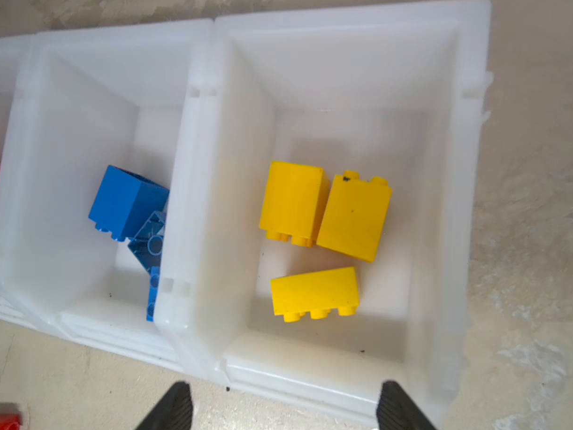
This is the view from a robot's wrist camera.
Turn the image upside down: which of the yellow brick at (313, 293) or the blue lego at (132, 197) would now appear higher?
=> The yellow brick.
Would a coin placed midway between the blue lego at (132, 197) and the yellow brick at (313, 293) be on the left of the yellow brick at (313, 293) in the photo?
=> Yes.
Starting at the yellow brick at (313, 293) in the picture, which horizontal direction leads toward the blue lego at (132, 197), right or left?
=> Left.
